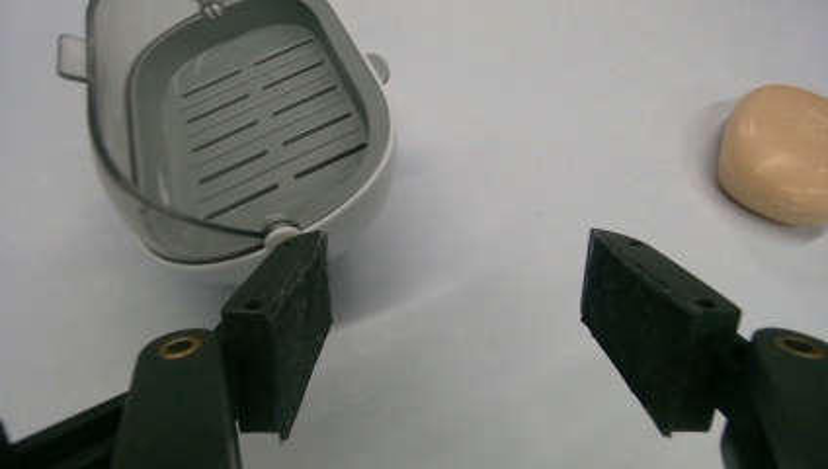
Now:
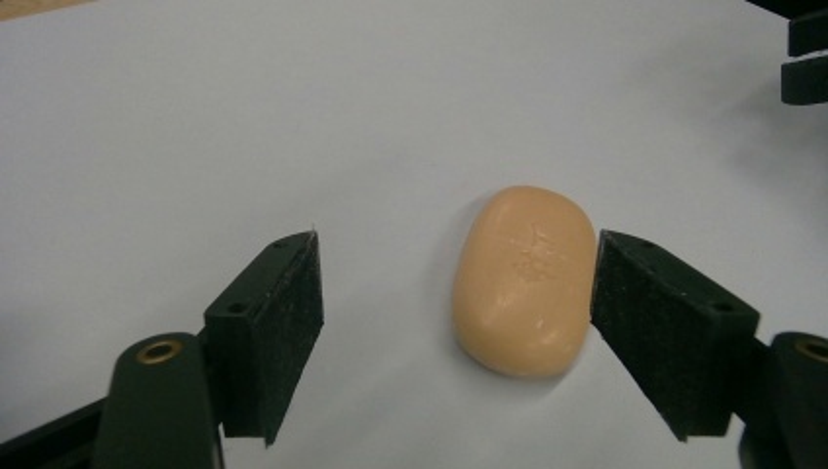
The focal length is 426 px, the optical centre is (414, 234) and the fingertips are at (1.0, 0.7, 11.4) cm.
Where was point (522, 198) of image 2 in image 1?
[781, 91]
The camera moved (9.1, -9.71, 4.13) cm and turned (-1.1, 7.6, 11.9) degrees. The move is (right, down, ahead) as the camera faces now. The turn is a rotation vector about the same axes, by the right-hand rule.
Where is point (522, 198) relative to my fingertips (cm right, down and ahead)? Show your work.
Match in image 1: (781, 91)
Lens distortion: small
Corrected for the turn = (781, 91) rotated by (1.1, -7.6, -11.9) degrees = (661, 34)
Disparity in y = 34 - 198 = -164 px
Pixels from centre = 34 - 234 = -200 px
Depth = (focal length * move down - pixels from centre * move ahead) / disparity = (426 * (-9.71) - (-200) * 4.13) / (-164) = (-4136.46 - (-826)) / (-164) = -3310.46 / (-164) = 20.2 cm
Right of the camera = (x - centre x) * depth / focal length = (522 - 414) * 20.2 / 426 = 5.1 cm
Down from the camera = (y - centre y) * depth / focal length = (198 - 234) * 20.2 / 426 = -1.7 cm
From the fingertips = (right, down, depth) - fingertips = (5.1, -1.7, 20.2) - (1.0, 0.7, 11.4) = (4.1, -2.4, 8.8) cm
Between the fingers? no
